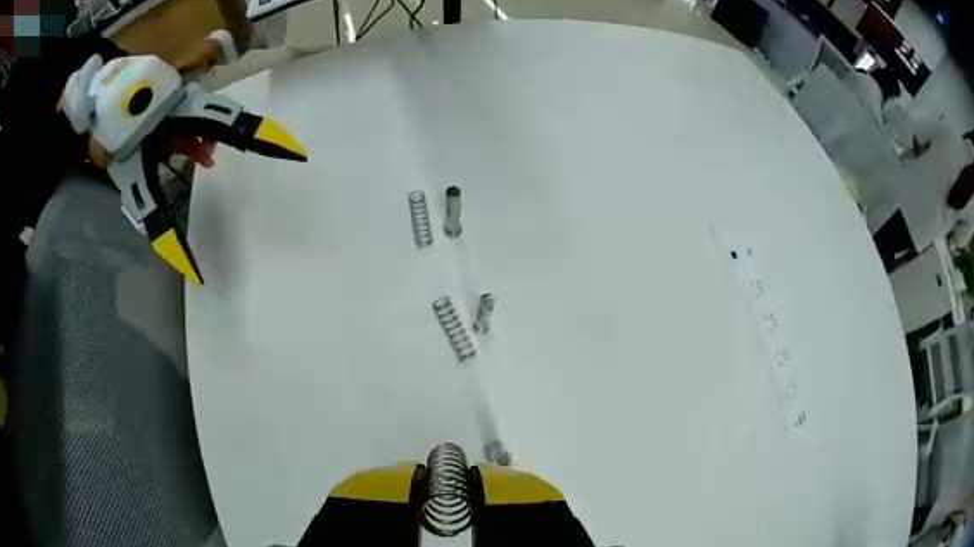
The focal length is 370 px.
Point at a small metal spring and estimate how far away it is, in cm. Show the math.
Pixel: (446, 309)
Endpoints: (439, 298), (469, 358)
Size in the image = sqrt((469 - 439)**2 + (358 - 298)**2) = 67 px
Actual size ~ 5.4 cm
Depth = focal length * actual size / size in the image = 370 * 5.4 / 67 = 29.8 cm
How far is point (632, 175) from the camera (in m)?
0.344
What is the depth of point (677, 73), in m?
0.429
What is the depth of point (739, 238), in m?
0.320
